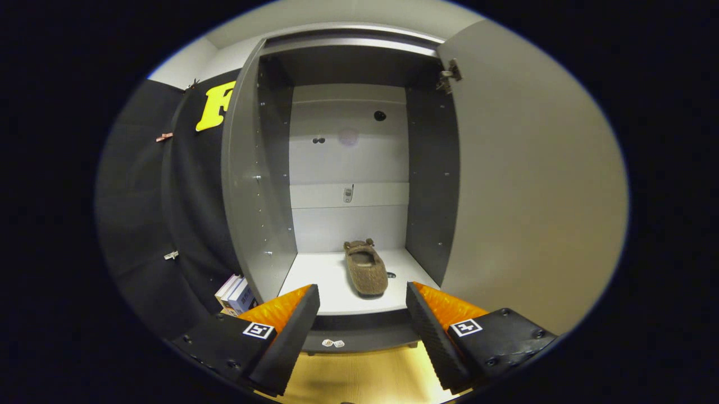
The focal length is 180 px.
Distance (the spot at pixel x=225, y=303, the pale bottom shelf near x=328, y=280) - 0.338 metres
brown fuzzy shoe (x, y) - x=365, y=270
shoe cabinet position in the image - x=255, y=185
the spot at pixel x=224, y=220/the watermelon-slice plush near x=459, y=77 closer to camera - watermelon-slice plush not visible
